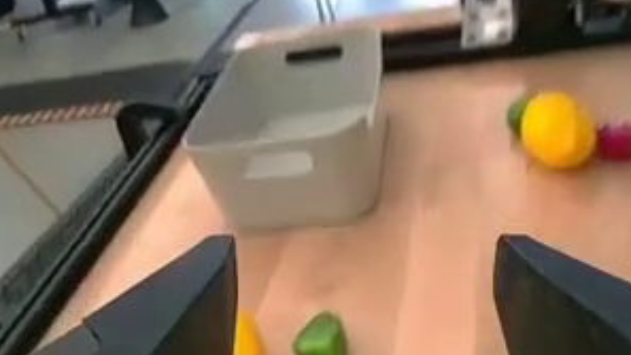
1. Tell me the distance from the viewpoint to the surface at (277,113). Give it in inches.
The depth is 26.8 inches.
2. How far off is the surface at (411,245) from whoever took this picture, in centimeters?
It's 48.2 centimeters away.
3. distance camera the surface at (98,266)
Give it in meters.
The surface at (98,266) sits about 0.552 meters away.
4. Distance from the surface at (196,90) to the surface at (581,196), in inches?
Somewhere around 16.9 inches.
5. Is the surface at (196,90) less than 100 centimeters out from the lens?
Yes
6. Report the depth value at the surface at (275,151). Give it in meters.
0.488 meters, roughly.
